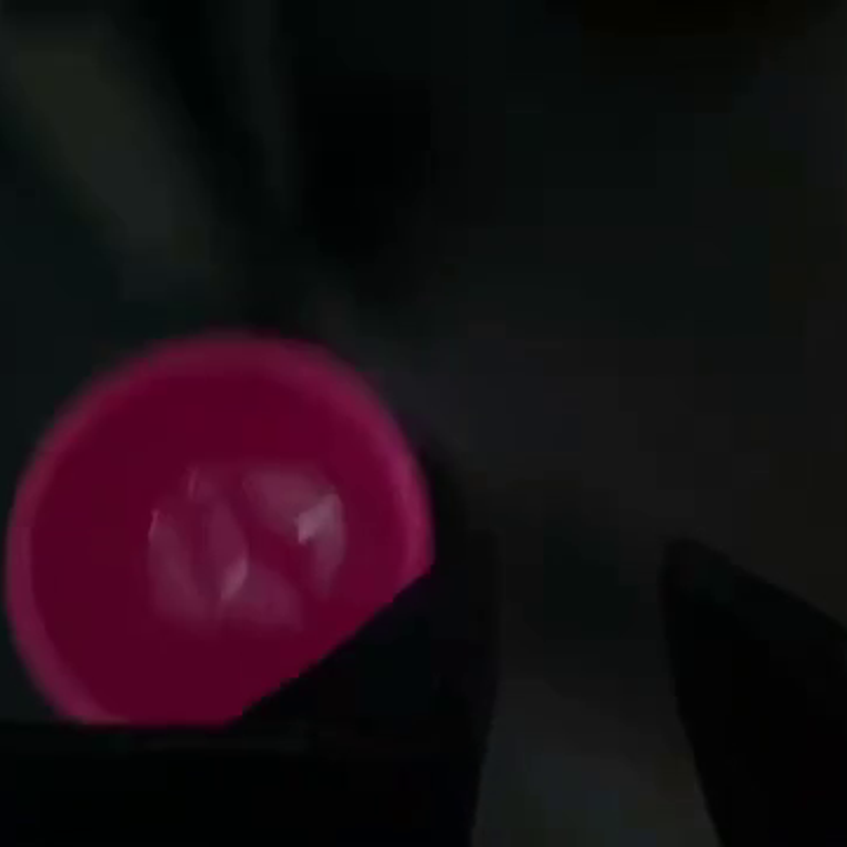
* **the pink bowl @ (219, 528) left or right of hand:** left
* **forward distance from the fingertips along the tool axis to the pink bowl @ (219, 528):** 12 centimetres
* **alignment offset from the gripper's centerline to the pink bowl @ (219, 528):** left 10 centimetres; down 6 centimetres
